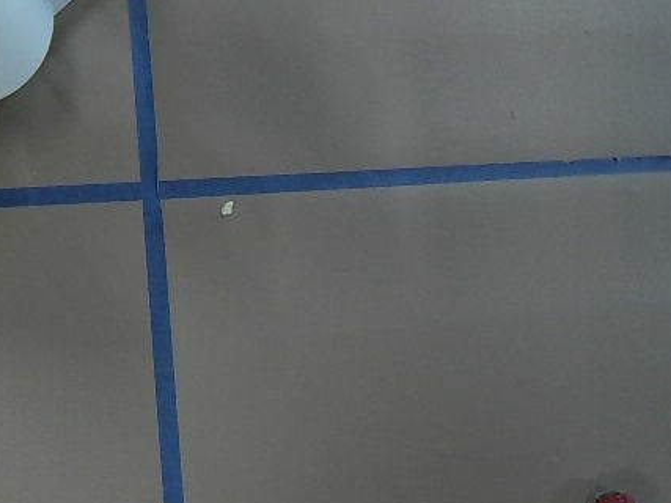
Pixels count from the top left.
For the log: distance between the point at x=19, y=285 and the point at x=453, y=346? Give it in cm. Looks like 23 centimeters.
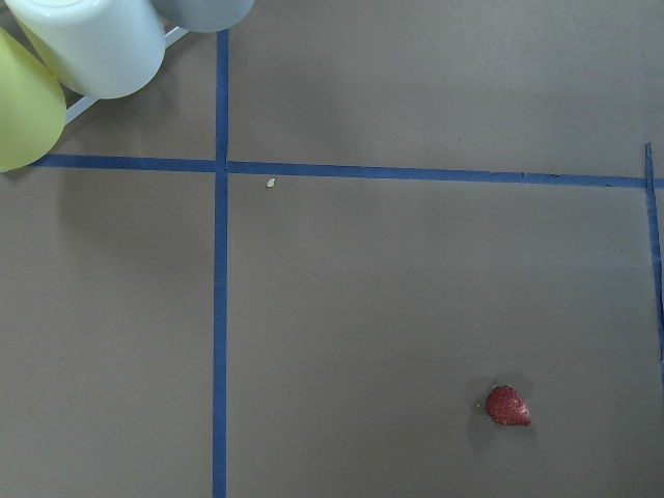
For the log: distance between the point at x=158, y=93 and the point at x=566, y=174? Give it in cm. Looks like 36 centimeters.
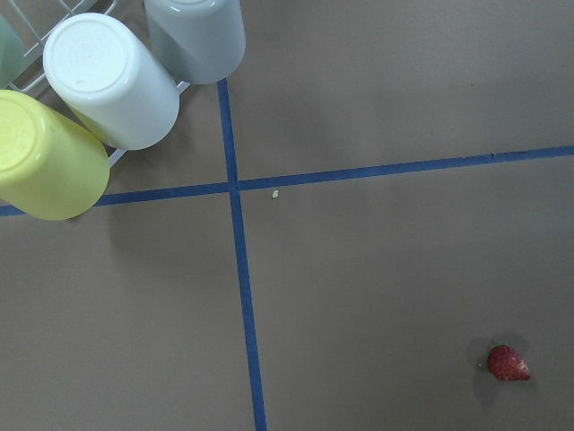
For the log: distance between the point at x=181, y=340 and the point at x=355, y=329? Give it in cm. Looks like 16 centimeters.
